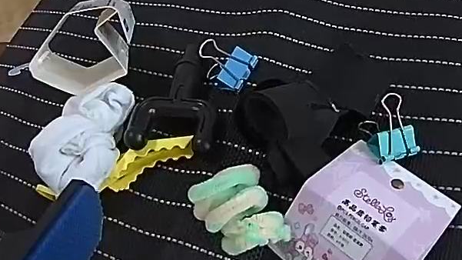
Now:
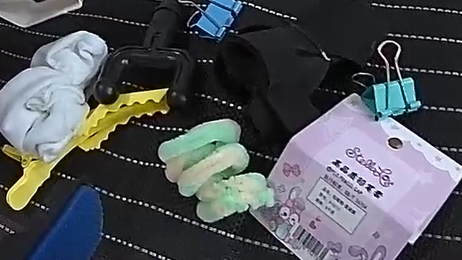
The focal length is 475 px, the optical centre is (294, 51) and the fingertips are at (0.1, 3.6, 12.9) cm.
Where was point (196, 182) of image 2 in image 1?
[221, 220]
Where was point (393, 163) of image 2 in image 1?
[395, 202]
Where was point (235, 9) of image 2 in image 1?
[252, 63]
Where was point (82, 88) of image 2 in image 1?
[112, 134]
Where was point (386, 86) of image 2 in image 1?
[389, 133]
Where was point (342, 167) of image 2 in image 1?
[351, 206]
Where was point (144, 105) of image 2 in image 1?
[171, 150]
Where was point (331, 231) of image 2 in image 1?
out of view
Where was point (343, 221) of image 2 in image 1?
[351, 253]
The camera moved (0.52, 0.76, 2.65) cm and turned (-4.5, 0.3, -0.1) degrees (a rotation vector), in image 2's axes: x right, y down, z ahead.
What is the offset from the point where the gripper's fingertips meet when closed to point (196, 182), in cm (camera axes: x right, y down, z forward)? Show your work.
Same point in image 1: (221, 220)
Lens distortion: large, but it has little effect on this depth
Without the rotation = (221, 220) rotated by (4.5, -0.3, 0.1) degrees = (220, 179)
Parallax in x = 220 - 196 = 24 px
Pixels from centre = 220 - 294 = -74 px
Depth = (focal length * move right - pixels from centre * move ahead) / parallax = (475 * 0.52 - (-74) * 2.65) / 24 = (247 - (-196.1)) / 24 = 443.1 / 24 = 18.5 cm
Right of the camera: about -4.0 cm
Down from the camera: about 5.3 cm
Offset = (right, down, depth) - fingertips = (-4.0, 5.3, 18.5) - (0.1, 3.6, 12.9) = (-4.1, 1.7, 5.6) cm
Between the fingers? no
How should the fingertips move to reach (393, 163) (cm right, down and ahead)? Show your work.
Same point in image 1: (395, 202)
Lens distortion: too large to triangulate
Estimated depth: about 18.7 cm
Right of the camera: about 4.0 cm
Down from the camera: about 4.6 cm
Offset = (right, down, depth) - fingertips = (4.0, 4.6, 18.7) - (0.1, 3.6, 12.9) = (3.9, 1.0, 5.8) cm
Between the fingers? no
